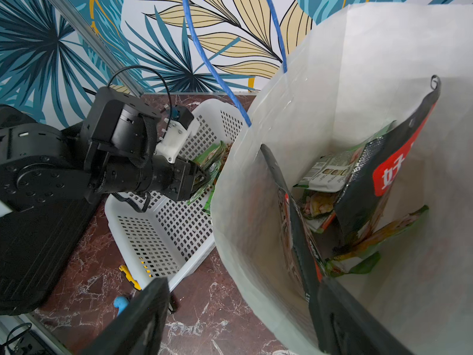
> Suppose the image is mirrored across its vertical midline. Is the bag near [445, 289] then left or right of centre?
1) right 2) left
2)
> To centre the basket near [165, 242] in the next shot, should the wrist yaw left or right?
1) right 2) left
2)
> Looking at a transparency of this image from its reverse side, is the basket near [165, 242] to the left or right?
1) right 2) left
1)
